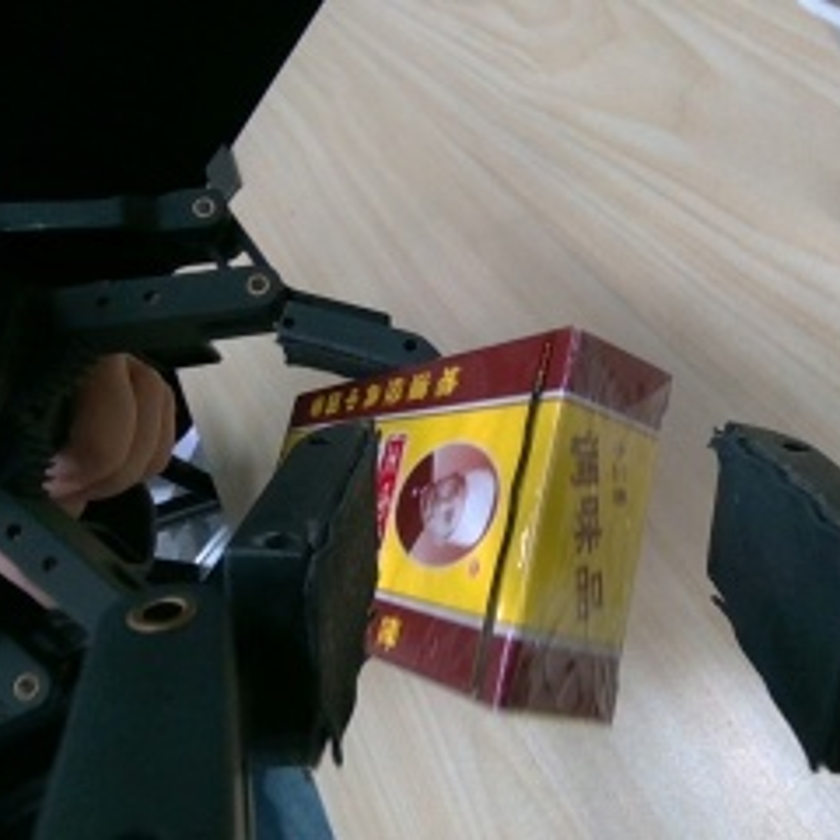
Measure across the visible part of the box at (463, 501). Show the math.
Real size ≈ 5.6 cm
Edges: (432, 679), (490, 348)
Size in the image = √((490 − 432)² + (679 − 348)²) = 336 px
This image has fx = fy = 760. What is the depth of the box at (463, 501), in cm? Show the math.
Distance from the camera = focal length × real size ÷ size in the image = 760 × 5.6 ÷ 336 = 12.7 cm
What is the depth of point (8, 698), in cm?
14.9
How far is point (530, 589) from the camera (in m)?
0.110
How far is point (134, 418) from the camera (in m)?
0.206
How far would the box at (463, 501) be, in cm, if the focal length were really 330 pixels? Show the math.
Distance from the camera = focal length × real size ÷ size in the image = 330 × 5.6 ÷ 336 = 5.5 cm
